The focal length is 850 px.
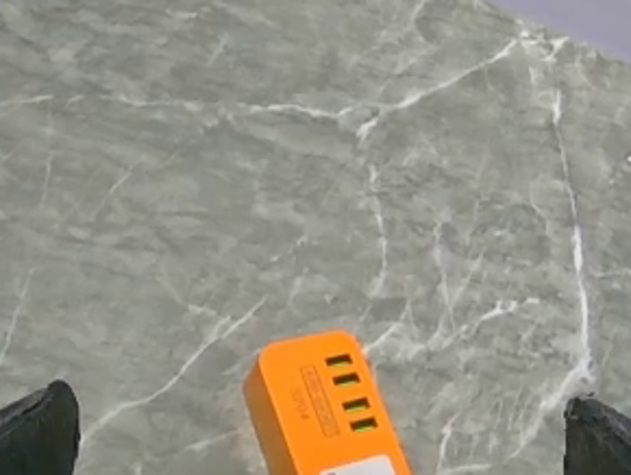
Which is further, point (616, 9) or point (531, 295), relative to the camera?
point (616, 9)

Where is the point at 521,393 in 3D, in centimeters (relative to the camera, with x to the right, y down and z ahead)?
(10.7, 8.1, 43.5)

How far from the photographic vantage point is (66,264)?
399 mm

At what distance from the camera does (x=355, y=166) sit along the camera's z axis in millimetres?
483

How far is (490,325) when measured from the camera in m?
0.452

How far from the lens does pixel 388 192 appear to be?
0.480m

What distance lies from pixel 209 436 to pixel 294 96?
0.211 m

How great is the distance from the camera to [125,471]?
1.165ft

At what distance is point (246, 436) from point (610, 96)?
36.3 centimetres

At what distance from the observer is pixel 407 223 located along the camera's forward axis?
0.473 metres

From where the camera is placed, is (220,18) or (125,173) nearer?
(125,173)

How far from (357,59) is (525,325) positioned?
0.192 m

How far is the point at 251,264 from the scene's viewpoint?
1.406ft

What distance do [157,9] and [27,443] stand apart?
0.409 metres

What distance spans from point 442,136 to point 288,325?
17.0cm

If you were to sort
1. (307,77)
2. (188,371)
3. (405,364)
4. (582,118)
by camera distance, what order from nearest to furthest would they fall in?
(188,371), (405,364), (307,77), (582,118)

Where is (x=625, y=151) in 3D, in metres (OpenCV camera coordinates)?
(0.206, -0.057, 0.561)

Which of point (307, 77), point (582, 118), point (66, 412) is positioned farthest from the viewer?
point (582, 118)

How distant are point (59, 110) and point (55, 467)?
332 mm

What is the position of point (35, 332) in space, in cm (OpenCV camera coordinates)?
(-12.2, 4.2, 37.7)

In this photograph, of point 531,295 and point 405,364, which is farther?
point 531,295

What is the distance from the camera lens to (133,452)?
1.182 feet

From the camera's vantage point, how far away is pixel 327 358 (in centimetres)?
37.7
